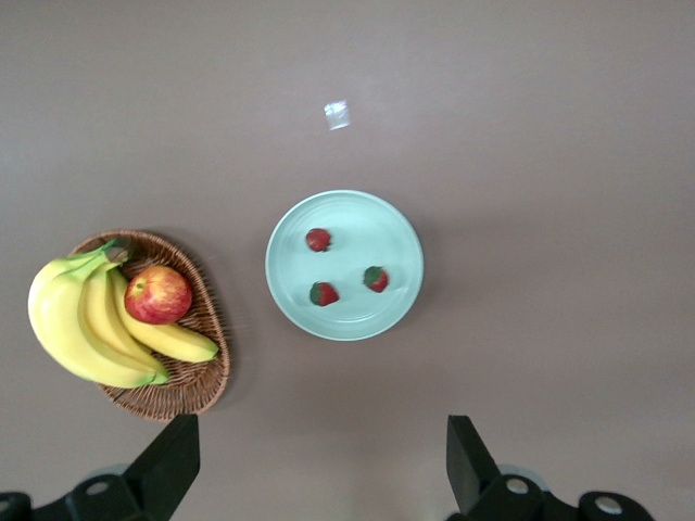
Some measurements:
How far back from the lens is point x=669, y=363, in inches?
22.3 inches.
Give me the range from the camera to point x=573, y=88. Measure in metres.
0.486 metres.
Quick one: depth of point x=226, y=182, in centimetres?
53.7 centimetres.
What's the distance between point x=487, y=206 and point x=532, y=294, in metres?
0.134 metres.
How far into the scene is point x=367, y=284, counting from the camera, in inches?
21.3 inches.
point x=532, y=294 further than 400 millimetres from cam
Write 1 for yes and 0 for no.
1
